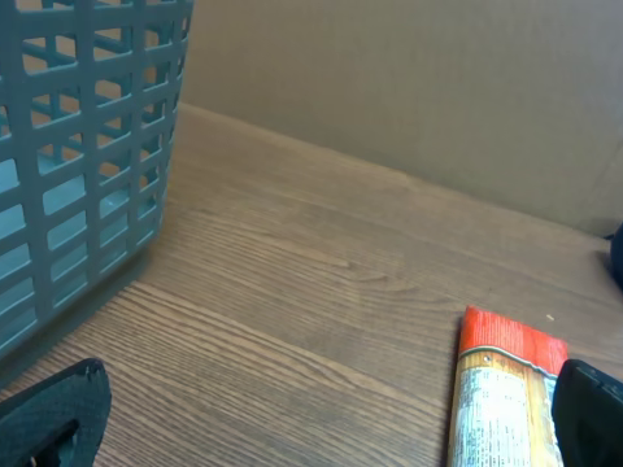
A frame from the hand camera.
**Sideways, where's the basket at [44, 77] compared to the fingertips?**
Left: 11.5 cm.

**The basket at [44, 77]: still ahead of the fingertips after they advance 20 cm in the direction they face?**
No.

